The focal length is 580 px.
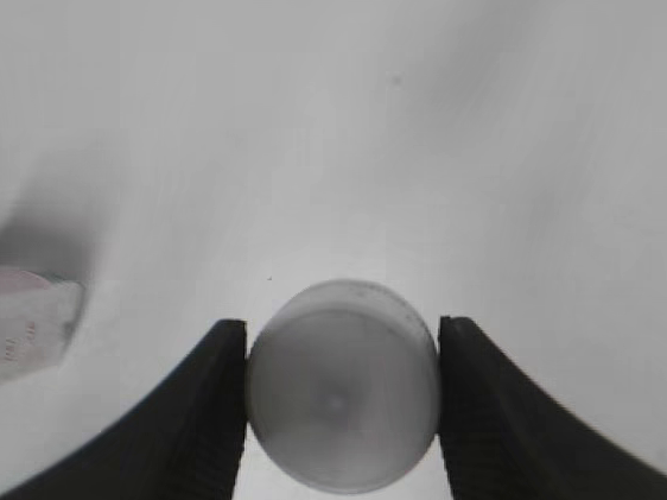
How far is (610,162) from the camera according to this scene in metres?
0.31

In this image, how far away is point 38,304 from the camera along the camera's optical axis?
316 millimetres

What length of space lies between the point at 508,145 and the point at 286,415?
248 millimetres

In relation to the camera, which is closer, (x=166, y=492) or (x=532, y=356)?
(x=166, y=492)

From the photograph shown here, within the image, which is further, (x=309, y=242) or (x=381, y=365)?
(x=309, y=242)

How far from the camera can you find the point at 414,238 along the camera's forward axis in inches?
12.72

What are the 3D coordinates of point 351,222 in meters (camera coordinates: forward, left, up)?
(0.325, -0.010, 0.015)

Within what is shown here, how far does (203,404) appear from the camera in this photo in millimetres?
87

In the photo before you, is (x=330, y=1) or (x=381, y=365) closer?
(x=381, y=365)

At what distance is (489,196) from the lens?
318mm

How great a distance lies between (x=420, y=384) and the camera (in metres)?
0.10

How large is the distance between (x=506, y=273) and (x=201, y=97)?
0.20 metres

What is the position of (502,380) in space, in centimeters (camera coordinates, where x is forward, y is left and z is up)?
(9.1, -2.6, -2.0)

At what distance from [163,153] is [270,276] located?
0.09 m

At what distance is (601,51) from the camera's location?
12.08 inches

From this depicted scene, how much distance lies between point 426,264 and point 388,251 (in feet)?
0.07

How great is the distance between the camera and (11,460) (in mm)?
354

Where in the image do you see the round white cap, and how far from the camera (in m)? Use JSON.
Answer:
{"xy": [342, 384], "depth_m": 0.104}
